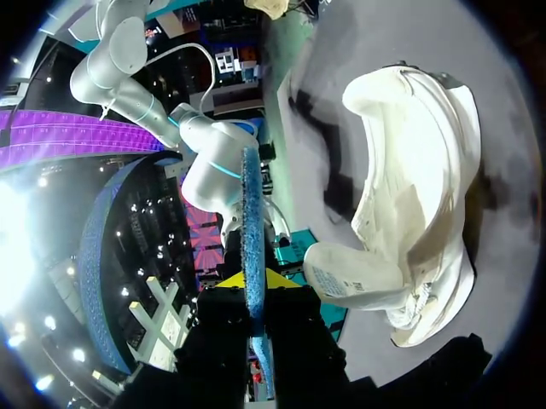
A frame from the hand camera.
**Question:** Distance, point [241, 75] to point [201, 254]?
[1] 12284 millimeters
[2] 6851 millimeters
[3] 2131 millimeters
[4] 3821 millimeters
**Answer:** [2] 6851 millimeters

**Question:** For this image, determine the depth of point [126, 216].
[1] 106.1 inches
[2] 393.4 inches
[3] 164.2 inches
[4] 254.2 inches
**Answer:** [3] 164.2 inches

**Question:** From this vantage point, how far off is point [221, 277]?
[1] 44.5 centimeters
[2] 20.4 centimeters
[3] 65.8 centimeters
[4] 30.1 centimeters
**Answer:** [2] 20.4 centimeters

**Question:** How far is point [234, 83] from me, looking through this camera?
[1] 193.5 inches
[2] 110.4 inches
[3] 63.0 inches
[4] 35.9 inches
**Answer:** [1] 193.5 inches

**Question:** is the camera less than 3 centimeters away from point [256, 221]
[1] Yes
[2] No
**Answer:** [2] No

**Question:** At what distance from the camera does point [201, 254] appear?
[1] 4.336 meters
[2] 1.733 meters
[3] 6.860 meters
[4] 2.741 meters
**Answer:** [3] 6.860 meters

